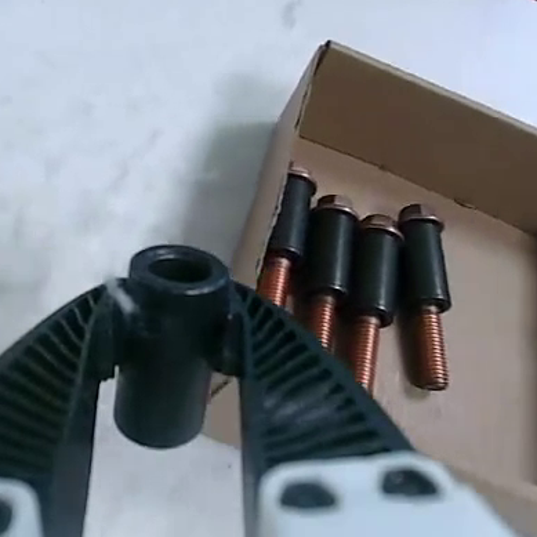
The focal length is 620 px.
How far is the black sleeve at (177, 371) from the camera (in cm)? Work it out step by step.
Real size ≈ 4.3 cm
Opposite edges: (174, 246), (180, 444)
Size in the image = √((180 - 174)² + (444 - 246)²) = 198 px
Distance = focal length · real size / size in the image = 620 · 4.3 / 198 = 13.5 cm
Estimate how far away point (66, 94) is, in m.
0.262
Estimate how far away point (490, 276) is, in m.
0.265
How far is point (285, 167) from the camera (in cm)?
20.8
